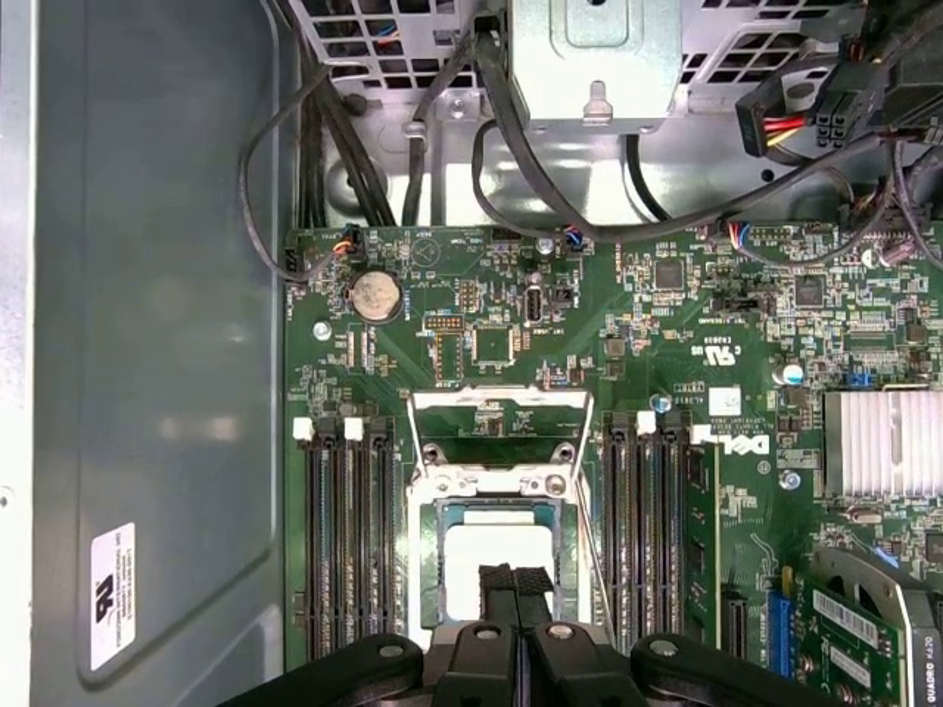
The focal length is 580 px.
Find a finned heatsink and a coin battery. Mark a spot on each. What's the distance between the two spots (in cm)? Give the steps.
Finned heatsink: pixel (883, 444), depth ~ 23.0 cm
Coin battery: pixel (376, 295), depth ~ 24.1 cm
Difference across the image ~ 21.3 cm
Depth difference = 24.1 - 23.0 = 1.1 cm
Total distance = sqrt(difference across the image**2 + depth difference**2) = sqrt(21.3**2 + 1.1**2) = 21.3 cm
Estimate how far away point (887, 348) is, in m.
0.240
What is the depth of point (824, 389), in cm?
24.0
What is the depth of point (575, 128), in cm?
17.3
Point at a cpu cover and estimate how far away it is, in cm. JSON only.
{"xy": [500, 395], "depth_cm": 24.3}
